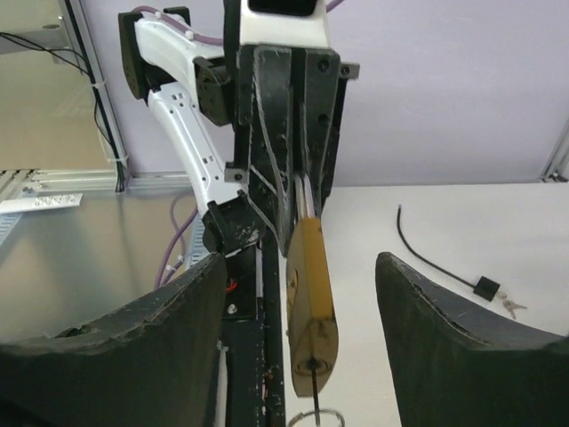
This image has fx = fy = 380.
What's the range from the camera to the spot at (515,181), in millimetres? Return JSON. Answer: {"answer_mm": 945}
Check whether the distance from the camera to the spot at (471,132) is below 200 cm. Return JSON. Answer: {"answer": true}
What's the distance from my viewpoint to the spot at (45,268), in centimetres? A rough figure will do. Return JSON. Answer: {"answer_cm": 66}
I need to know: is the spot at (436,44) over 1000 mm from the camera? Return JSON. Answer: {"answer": false}
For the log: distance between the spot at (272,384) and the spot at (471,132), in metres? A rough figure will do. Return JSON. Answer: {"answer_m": 0.70}
